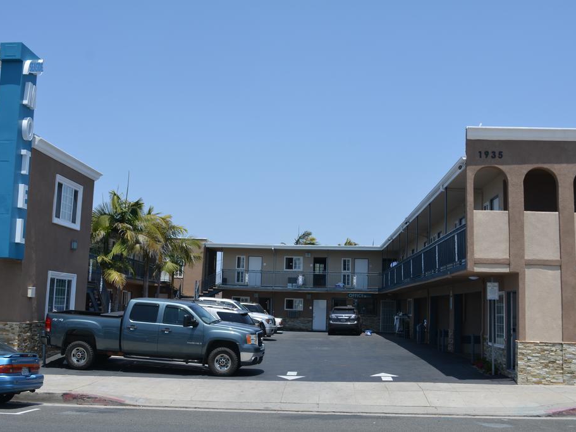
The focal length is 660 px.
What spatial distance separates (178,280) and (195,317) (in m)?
27.4

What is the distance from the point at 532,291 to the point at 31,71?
576 inches

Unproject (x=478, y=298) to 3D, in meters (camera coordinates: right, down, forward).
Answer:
(7.05, 3.06, 24.49)

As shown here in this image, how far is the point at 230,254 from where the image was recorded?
43957 millimetres

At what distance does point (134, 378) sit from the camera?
55.2 feet

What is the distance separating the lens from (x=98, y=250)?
2898 centimetres

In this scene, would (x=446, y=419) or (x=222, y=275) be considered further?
(x=222, y=275)

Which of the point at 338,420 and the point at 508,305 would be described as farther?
the point at 508,305

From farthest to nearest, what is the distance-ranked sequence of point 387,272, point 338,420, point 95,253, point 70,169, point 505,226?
point 387,272, point 95,253, point 70,169, point 505,226, point 338,420

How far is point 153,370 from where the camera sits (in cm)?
1841

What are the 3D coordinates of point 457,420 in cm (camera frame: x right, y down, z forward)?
(322, 389, 1260)

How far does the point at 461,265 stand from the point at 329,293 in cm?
2505

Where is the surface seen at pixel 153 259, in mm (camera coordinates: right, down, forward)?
(-6443, 2058, 31519)

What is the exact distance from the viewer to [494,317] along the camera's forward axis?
776 inches

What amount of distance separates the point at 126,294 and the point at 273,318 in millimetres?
8565

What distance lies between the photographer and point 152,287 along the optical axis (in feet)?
130

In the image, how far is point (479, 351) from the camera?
24.0 m

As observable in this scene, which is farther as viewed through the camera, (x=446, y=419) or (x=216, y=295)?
(x=216, y=295)

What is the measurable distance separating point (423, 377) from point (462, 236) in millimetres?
4009

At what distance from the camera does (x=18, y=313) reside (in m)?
17.7

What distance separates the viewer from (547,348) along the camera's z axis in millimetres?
16956

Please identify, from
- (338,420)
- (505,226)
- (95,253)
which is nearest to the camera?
(338,420)

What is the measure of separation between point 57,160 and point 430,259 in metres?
12.7
